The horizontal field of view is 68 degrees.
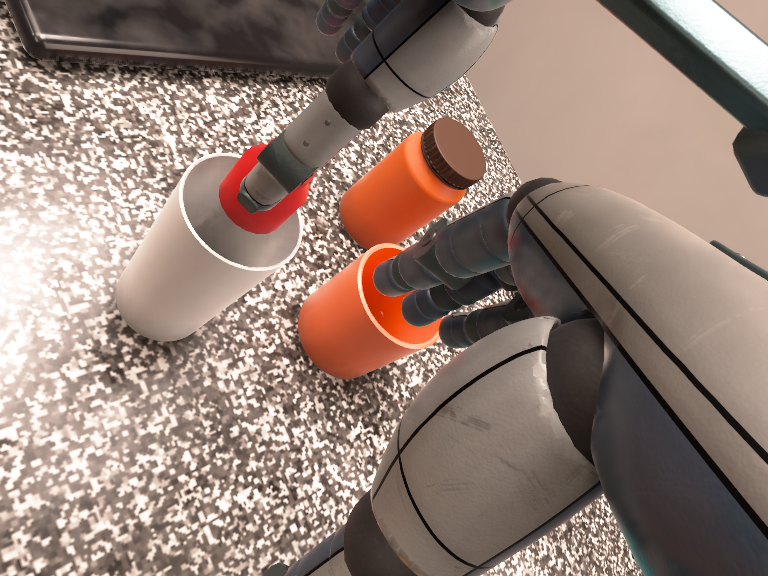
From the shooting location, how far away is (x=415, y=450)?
0.089m

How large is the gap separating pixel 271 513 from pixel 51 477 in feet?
0.482

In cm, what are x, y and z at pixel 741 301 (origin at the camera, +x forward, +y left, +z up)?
(7.0, -4.4, -0.2)

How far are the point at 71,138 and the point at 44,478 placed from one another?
246mm

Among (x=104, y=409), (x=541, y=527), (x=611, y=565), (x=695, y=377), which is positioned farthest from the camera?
(x=611, y=565)

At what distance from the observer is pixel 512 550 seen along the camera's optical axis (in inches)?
3.47

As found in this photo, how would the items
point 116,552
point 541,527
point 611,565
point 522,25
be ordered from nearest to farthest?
point 541,527 < point 116,552 < point 611,565 < point 522,25

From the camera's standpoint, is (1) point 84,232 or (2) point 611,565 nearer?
(1) point 84,232

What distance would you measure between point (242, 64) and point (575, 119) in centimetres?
73.9

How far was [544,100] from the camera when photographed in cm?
111.0

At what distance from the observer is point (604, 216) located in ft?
0.323

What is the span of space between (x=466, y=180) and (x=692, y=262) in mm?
423

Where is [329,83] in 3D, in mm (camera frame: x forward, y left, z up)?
(184, 18, 66)

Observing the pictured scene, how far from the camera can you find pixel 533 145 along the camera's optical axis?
1.145m

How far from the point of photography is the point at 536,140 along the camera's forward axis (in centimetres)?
113.9

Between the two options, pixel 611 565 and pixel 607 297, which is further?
pixel 611 565

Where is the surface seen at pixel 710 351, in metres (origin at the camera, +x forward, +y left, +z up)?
(0.065, -0.037, -0.007)

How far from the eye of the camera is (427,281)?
0.177 m

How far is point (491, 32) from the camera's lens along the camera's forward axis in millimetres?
174

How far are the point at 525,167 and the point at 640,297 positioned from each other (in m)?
1.147

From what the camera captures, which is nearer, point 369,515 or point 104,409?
point 369,515

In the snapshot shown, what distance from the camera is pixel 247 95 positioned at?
561 mm

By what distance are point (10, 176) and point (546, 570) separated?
57.5 cm
